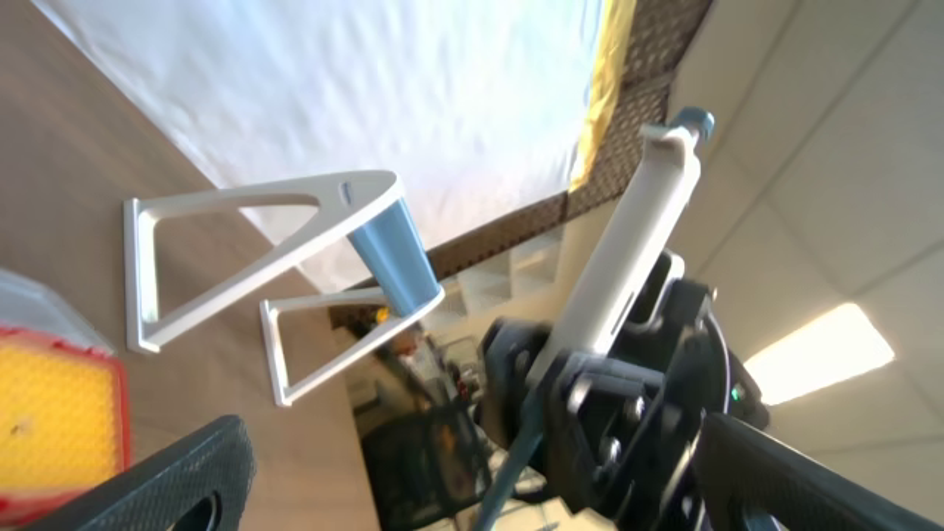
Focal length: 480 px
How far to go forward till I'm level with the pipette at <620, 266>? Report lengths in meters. 0.121 meters.
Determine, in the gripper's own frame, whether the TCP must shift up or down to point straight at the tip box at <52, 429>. Down.
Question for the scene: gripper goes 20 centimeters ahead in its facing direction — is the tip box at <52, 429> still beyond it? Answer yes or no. No.
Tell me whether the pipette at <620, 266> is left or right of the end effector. Right.
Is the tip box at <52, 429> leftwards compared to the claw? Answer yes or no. Yes.
